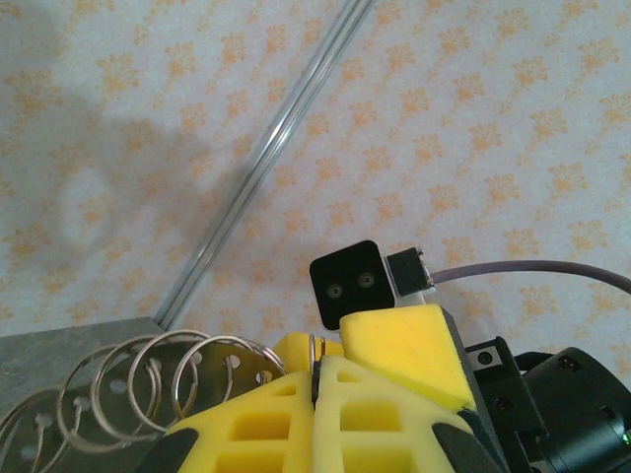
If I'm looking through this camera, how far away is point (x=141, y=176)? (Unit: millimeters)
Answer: Around 593 millimeters.
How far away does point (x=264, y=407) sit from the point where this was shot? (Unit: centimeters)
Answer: Around 7.1 centimeters.
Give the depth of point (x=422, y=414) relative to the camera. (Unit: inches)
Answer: Around 2.6 inches.
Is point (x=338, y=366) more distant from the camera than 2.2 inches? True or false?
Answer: True.
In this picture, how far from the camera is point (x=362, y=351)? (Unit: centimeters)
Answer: Around 10.3 centimeters.
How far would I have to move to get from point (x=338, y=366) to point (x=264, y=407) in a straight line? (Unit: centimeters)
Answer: Around 2.3 centimeters.
